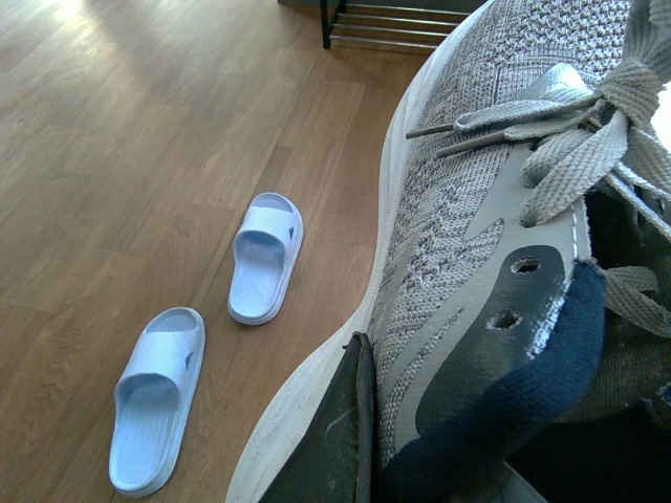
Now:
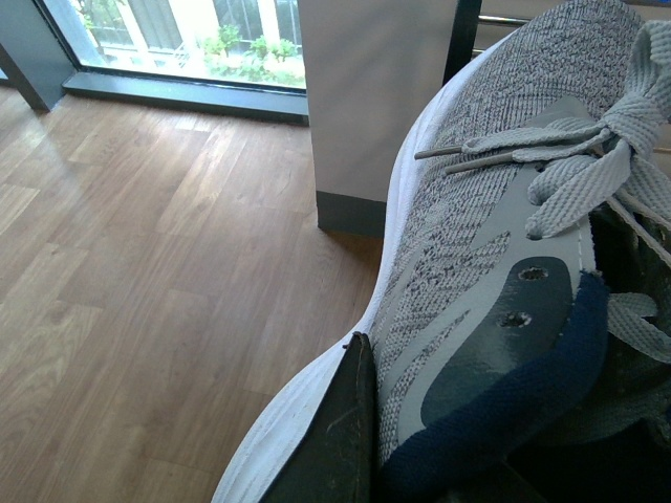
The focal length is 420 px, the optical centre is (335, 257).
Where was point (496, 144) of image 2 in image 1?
moved
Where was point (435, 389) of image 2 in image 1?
on the gripper
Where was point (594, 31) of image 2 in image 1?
out of view
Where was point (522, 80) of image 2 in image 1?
moved
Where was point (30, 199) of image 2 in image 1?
hidden
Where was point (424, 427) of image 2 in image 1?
on the gripper
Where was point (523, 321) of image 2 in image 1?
on the gripper
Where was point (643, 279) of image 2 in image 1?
on the gripper
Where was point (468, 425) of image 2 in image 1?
on the gripper
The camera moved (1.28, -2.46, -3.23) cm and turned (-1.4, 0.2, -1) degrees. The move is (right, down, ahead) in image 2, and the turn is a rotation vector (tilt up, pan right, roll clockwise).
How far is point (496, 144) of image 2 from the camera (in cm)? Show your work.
Match in image 1: it moved, so can't triangulate
Estimated depth ≈ 10.6 cm
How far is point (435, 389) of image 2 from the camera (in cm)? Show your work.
Match in image 1: it moves with the camera, so can't triangulate
Estimated depth ≈ 6.7 cm
